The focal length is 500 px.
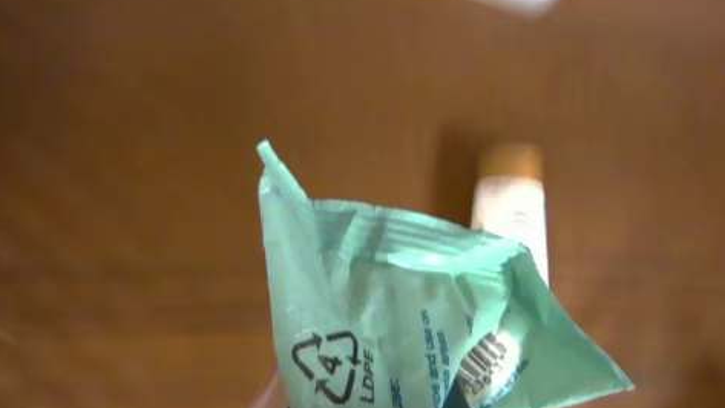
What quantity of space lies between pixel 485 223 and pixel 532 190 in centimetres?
4.4

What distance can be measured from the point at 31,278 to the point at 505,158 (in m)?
0.341

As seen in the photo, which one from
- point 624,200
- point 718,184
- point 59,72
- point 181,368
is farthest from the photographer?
point 718,184

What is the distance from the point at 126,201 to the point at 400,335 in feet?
1.008

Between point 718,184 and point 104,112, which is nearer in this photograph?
point 104,112

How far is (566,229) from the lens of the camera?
41.4cm

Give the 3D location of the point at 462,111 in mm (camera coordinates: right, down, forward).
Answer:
(82, -76, 415)

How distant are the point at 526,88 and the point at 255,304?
0.291 m

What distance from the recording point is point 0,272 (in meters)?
0.306

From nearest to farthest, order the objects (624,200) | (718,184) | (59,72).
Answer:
(59,72), (624,200), (718,184)

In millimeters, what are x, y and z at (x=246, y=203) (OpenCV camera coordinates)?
(-83, 0, 354)

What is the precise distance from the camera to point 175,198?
34.3 centimetres

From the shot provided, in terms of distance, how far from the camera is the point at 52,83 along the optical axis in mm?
341

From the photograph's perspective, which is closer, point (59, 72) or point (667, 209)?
point (59, 72)

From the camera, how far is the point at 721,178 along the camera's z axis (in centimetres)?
46.9

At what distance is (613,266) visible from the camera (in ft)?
1.368

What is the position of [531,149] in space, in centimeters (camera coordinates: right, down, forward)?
(14.2, -4.6, 42.2)

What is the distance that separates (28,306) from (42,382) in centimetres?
4.8

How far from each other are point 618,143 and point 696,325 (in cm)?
17.3

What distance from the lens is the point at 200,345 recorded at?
324mm

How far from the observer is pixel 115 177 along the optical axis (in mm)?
336

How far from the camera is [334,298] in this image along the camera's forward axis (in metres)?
0.075

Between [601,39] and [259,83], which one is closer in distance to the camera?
[259,83]
